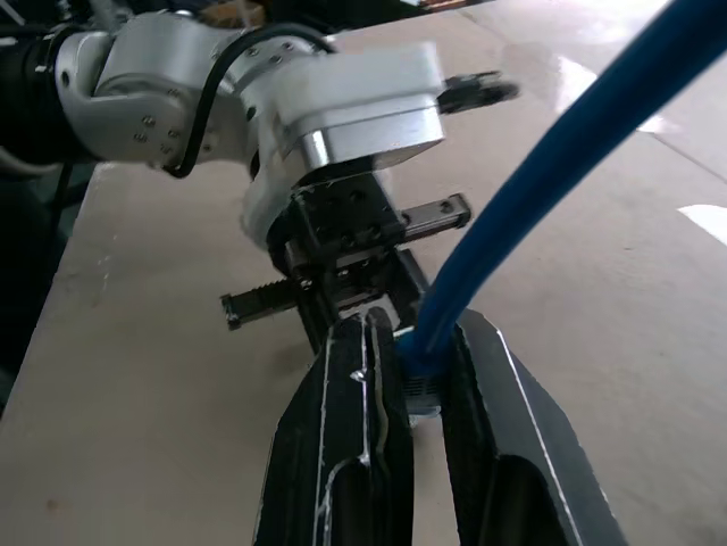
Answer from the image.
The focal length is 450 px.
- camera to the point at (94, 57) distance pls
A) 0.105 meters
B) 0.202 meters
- B) 0.202 meters
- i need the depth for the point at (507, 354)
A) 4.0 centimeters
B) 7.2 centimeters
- B) 7.2 centimeters
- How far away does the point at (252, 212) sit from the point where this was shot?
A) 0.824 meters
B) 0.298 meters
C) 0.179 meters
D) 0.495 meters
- C) 0.179 meters
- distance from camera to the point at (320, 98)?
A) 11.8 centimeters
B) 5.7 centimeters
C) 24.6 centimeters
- A) 11.8 centimeters
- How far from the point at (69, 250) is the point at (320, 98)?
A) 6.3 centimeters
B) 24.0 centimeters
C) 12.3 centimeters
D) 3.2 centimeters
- B) 24.0 centimeters
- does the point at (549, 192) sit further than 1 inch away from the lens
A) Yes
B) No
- A) Yes
